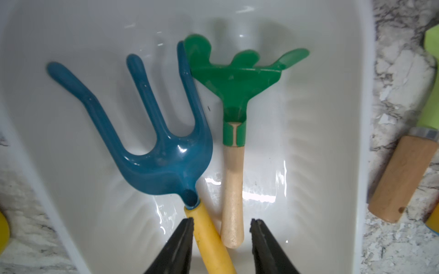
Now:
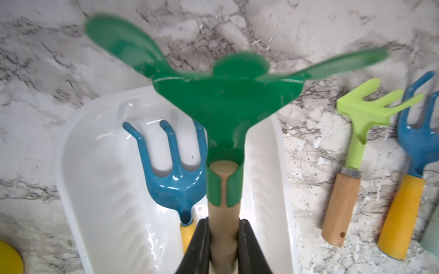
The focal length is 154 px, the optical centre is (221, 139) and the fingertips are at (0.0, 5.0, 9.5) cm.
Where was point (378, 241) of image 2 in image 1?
[428, 219]
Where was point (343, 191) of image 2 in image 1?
[412, 157]
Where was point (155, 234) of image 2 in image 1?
[163, 207]
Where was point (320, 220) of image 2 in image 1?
[368, 193]
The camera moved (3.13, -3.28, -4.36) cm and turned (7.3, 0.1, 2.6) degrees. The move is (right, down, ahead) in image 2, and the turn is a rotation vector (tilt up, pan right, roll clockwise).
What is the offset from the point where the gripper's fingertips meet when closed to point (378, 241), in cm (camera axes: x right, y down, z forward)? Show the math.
In image 1: (428, 219)
Lens distortion: small
Without the rotation = (428, 219) rotated by (-7.3, -0.1, -2.6) degrees = (447, 235)
Disparity in x = 447 - 378 = 69 px
Pixels from centre = 447 - 221 = 226 px
Depth = (focal length * move right - pixels from centre * move ahead) / disparity = (154 * 3.13 - 226 * (-4.36)) / 69 = (482.02 - (-985.36)) / 69 = 1467.38 / 69 = 21.3 cm
Right of the camera ~ 21.9 cm
Down from the camera ~ 13.3 cm
From the fingertips = (right, down, depth) - fingertips = (21.9, 13.3, 21.3) - (0.0, 5.0, 9.5) = (21.9, 8.3, 11.8) cm
Between the fingers? no
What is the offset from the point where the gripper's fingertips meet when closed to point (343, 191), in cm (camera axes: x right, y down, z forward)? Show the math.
In image 1: (412, 157)
Lens distortion: small
Without the rotation = (412, 157) rotated by (-7.3, -0.1, -2.6) degrees = (416, 168)
Disparity in x = 416 - 343 = 73 px
Pixels from centre = 416 - 221 = 195 px
Depth = (focal length * move right - pixels from centre * move ahead) / disparity = (154 * 3.13 - 195 * (-4.36)) / 73 = (482.02 - (-850.2)) / 73 = 1332.22 / 73 = 18.2 cm
Right of the camera ~ 14.4 cm
Down from the camera ~ 5.8 cm
From the fingertips = (right, down, depth) - fingertips = (14.4, 5.8, 18.2) - (0.0, 5.0, 9.5) = (14.4, 0.8, 8.7) cm
Between the fingers? no
